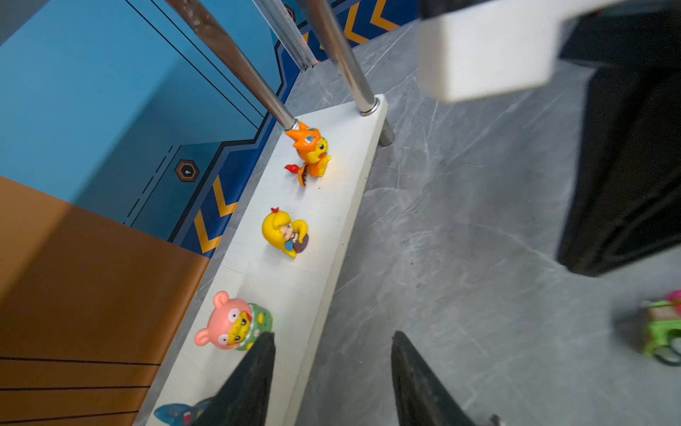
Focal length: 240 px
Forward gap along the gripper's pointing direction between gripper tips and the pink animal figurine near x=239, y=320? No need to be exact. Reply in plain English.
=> The forward offset of the pink animal figurine near x=239, y=320 from the gripper's fingertips along the approach axis is 0.09 meters.
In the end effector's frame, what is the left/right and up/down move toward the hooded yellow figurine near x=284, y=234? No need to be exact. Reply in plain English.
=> In the tool frame, pointing the fingers straight at the hooded yellow figurine near x=284, y=234 calls for a shift of 0.05 meters to the left and 0.05 meters down.
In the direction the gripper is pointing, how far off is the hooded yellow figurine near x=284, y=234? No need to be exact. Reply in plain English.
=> The gripper's remaining advance to be level with the hooded yellow figurine near x=284, y=234 is 0.15 meters.
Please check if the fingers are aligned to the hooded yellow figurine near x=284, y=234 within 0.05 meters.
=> No.
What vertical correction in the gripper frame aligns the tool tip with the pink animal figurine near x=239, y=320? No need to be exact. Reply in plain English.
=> In the gripper's frame, the vertical correction needed to align with the pink animal figurine near x=239, y=320 is 0.09 meters down.
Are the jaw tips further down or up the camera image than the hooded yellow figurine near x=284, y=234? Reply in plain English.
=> In the camera image, the jaw tips appear further down.
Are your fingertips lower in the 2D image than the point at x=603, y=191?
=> Yes.
